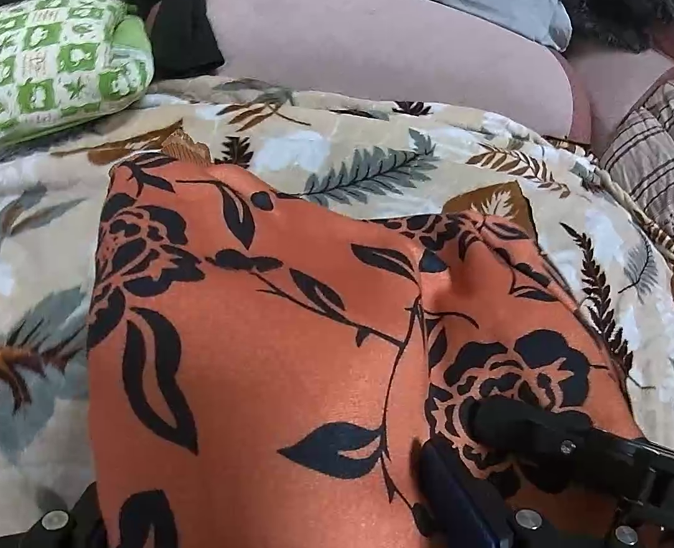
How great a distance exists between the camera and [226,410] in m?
0.08

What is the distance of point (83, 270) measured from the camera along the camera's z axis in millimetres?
237

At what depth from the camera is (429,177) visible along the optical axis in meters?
0.40

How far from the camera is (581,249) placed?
388mm

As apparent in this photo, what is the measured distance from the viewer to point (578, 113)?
0.59 metres

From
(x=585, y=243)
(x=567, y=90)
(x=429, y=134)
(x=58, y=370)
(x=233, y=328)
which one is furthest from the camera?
(x=567, y=90)

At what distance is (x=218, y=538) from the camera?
61 millimetres

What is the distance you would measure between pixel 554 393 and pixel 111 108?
46.3 cm

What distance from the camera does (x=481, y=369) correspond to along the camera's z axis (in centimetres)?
14.8

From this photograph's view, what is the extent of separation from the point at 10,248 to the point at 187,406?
284mm

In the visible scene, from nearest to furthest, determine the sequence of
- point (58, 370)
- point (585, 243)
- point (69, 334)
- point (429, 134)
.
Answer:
1. point (58, 370)
2. point (69, 334)
3. point (585, 243)
4. point (429, 134)

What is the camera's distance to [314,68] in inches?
18.98

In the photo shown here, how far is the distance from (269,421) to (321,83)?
1.683ft

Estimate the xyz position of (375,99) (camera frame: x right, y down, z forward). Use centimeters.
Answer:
(6.2, -25.8, 52.1)

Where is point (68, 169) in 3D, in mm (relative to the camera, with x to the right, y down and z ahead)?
(-246, -111, 287)

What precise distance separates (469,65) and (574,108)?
0.815 ft

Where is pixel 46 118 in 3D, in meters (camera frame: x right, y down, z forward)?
(-0.306, -0.192, 0.306)

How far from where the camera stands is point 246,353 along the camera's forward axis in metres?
0.09

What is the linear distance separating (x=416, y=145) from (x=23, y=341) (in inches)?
17.87

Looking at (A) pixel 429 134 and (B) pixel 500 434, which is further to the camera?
(A) pixel 429 134

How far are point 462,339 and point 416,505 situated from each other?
0.277ft

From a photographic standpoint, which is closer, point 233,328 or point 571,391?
point 233,328

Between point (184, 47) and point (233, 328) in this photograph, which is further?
point (184, 47)
